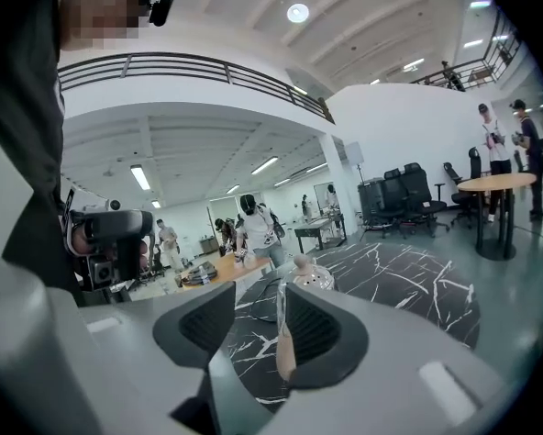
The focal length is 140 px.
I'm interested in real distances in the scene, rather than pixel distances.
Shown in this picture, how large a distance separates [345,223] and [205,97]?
335.5 centimetres

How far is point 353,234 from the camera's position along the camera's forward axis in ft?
9.338

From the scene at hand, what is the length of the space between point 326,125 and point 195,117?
290.2 centimetres

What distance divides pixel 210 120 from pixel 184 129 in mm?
444

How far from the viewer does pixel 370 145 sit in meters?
2.769

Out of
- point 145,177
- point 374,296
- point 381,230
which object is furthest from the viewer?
point 381,230

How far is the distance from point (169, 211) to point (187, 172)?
230.3 centimetres

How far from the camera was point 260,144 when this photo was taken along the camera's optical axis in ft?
10.396

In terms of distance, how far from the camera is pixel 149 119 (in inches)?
46.90

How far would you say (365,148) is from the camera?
288.2 centimetres

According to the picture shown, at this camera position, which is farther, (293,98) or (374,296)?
(293,98)

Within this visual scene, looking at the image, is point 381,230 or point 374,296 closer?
point 374,296

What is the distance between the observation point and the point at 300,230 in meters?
2.419

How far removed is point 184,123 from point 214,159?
1.579 metres

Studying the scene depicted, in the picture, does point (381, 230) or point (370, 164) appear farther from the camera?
point (370, 164)

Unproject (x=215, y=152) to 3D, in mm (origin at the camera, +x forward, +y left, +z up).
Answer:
(2857, 1284, 1494)

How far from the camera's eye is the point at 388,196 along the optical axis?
2.288m

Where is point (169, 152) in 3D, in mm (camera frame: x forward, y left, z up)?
(2136, 1968, 1261)

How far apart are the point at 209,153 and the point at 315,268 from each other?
334.0 cm

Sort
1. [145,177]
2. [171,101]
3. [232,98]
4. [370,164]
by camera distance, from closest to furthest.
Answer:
[171,101] < [232,98] < [145,177] < [370,164]

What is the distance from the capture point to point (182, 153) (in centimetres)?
230.7

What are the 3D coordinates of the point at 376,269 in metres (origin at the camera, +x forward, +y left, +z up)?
(0.453, -0.406, -0.199)

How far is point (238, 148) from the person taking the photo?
300.3 cm
